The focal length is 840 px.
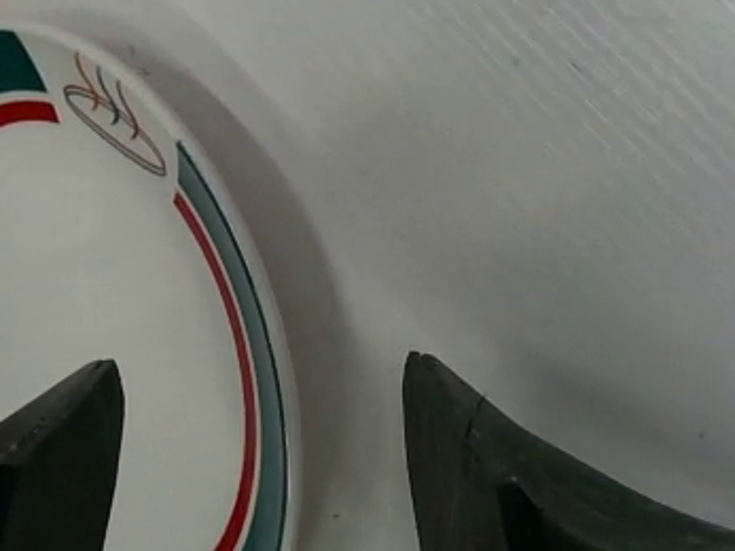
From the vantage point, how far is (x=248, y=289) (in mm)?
183

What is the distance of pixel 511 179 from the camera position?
0.550 ft

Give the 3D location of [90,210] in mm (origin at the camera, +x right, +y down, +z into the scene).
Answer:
(-80, -19, 235)

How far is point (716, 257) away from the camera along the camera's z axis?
0.151 metres

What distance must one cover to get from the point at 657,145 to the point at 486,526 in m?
0.089

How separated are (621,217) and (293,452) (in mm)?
87

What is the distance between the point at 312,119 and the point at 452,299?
52 millimetres

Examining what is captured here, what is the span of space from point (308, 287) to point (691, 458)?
0.294 ft

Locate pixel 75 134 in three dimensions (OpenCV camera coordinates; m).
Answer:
(-0.082, -0.039, 0.228)

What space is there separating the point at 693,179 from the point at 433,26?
0.191ft

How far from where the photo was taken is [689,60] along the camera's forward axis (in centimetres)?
14.7

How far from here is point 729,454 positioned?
0.511ft

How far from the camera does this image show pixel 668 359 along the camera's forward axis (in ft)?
0.520

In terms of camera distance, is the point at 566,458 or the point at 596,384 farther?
the point at 596,384

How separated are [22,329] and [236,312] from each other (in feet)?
0.329

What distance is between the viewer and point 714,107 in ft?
0.479

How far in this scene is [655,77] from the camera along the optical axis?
0.492 feet

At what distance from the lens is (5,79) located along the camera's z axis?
0.226m

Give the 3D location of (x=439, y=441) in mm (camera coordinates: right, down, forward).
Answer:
(10, 23, 115)

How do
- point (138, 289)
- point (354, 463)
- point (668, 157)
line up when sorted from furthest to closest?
1. point (138, 289)
2. point (354, 463)
3. point (668, 157)

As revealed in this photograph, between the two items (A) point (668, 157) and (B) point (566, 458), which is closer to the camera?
(B) point (566, 458)

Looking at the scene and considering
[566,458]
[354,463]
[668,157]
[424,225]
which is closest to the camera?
[566,458]

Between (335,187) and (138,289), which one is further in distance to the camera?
(138,289)
